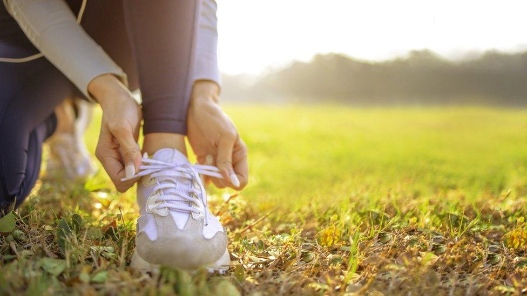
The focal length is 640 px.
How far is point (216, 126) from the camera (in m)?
0.760
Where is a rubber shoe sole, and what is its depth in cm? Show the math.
Position in the image: (155, 268)
Edge pixels: (130, 263), (229, 264)
Size in pixels = sqrt((229 - 130)**2 + (264 - 263)**2) = 99 px
Physical size ~ 9.8 cm
Distance = focal length * physical size / size in pixels = 640 * 9.8 / 99 = 63.4 cm
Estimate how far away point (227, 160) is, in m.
0.755
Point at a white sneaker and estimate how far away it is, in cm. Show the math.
Position in the image: (176, 216)
Edge pixels: (160, 149), (189, 269)
Size in pixels = sqrt((189 - 160)**2 + (269 - 149)**2) = 123 px
Physical size ~ 12.7 cm
Distance = focal length * physical size / size in pixels = 640 * 12.7 / 123 = 66.1 cm
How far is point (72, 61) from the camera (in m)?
0.751
